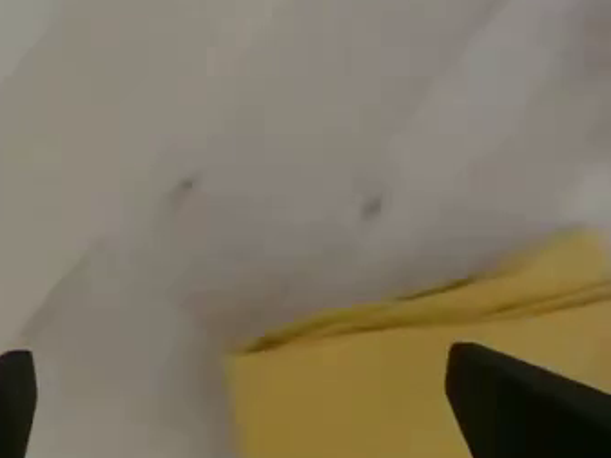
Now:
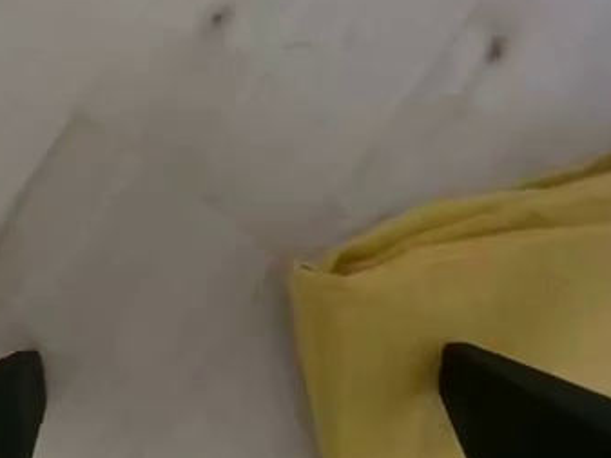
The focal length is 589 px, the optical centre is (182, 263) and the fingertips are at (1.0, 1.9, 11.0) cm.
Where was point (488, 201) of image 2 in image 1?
[367, 306]
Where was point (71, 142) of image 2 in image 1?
[80, 270]
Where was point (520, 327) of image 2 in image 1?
[386, 395]
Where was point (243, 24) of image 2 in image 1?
[204, 188]
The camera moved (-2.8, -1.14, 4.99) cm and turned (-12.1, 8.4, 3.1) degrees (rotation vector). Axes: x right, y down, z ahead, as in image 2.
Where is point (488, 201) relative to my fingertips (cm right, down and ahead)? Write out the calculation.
In image 1: (367, 306)
Lens distortion: small
Corrected for the turn = (367, 306) rotated by (12.1, -8.4, -3.1) degrees = (275, 174)
Parallax in x = 275 - 488 = -213 px
Pixels from centre = 275 - 182 = 93 px
Depth = (focal length · move right - pixels from centre · move ahead) / parallax = (589 · (-2.8) - 93 · 4.99) / (-213) = (-1649.2 - 464.07) / (-213) = -2113.27 / (-213) = 9.9 cm
Right of the camera = (x - centre x) · depth / focal length = (488 - 182) · 9.9 / 589 = 5.1 cm
Down from the camera = (y - centre y) · depth / focal length = (201 - 263) · 9.9 / 589 = -1.0 cm
From the fingertips = (right, down, depth) - fingertips = (5.1, -1.0, 9.9) - (1.0, 1.9, 11.0) = (4.1, -2.9, -1.1) cm
Is that point where the fingertips would close? no
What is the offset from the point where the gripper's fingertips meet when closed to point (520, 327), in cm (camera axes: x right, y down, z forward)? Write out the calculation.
In image 1: (386, 395)
Lens distortion: small
Corrected for the turn = (386, 395) rotated by (12.1, -8.4, -3.1) degrees = (293, 258)
Parallax in x = 293 - 520 = -227 px
Pixels from centre = 293 - 182 = 111 px
Depth = (focal length · move right - pixels from centre · move ahead) / parallax = (589 · (-2.8) - 111 · 4.99) / (-227) = (-1649.2 - 553.89) / (-227) = -2203.09 / (-227) = 9.7 cm
Right of the camera = (x - centre x) · depth / focal length = (520 - 182) · 9.7 / 589 = 5.6 cm
Down from the camera = (y - centre y) · depth / focal length = (327 - 263) · 9.7 / 589 = 1.1 cm
From the fingertips = (right, down, depth) - fingertips = (5.6, 1.1, 9.7) - (1.0, 1.9, 11.0) = (4.6, -0.8, -1.3) cm
Is that point where the fingertips would close? maybe
